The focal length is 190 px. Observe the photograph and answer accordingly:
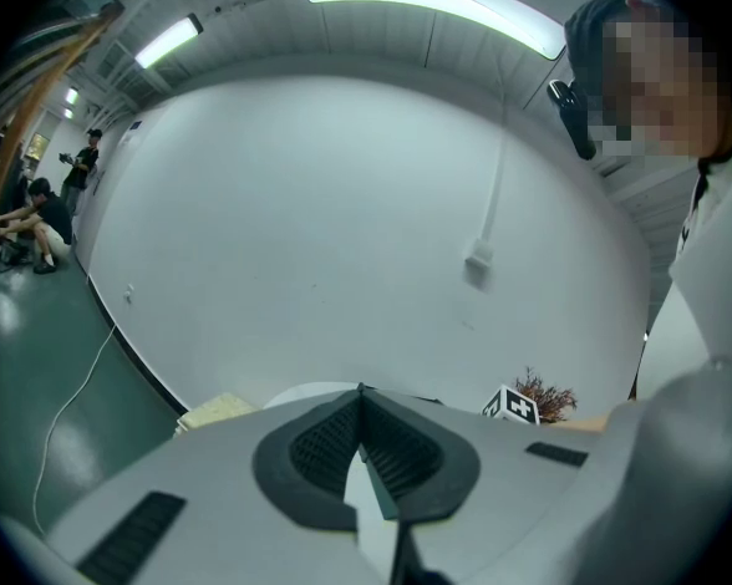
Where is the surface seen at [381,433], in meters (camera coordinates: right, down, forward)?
(0.009, 0.074, 0.084)

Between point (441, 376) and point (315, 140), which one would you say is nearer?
point (441, 376)

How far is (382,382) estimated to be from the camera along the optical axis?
0.646m

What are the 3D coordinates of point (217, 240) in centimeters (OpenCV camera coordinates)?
(-67.1, -24.1, 70.4)

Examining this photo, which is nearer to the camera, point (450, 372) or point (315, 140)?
point (450, 372)

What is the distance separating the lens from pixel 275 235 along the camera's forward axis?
27.40 inches

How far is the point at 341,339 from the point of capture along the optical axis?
66.2 centimetres

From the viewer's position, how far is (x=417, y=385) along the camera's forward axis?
0.643m

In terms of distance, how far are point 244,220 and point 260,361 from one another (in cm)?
60.2

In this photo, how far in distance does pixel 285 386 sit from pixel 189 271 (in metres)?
0.713

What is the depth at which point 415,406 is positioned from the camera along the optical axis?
0.088 meters

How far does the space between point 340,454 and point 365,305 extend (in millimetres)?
592

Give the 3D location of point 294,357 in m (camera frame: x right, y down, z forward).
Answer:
(-0.270, 0.247, 0.660)

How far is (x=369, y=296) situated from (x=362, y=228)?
25.9cm

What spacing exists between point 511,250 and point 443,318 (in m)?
0.419

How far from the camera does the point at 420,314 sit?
0.663 metres

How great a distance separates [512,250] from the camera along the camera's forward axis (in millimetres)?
673

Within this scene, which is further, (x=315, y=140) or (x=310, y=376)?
(x=315, y=140)

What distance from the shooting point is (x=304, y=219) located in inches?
27.46

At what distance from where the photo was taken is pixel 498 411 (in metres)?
0.186

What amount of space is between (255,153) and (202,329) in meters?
0.885
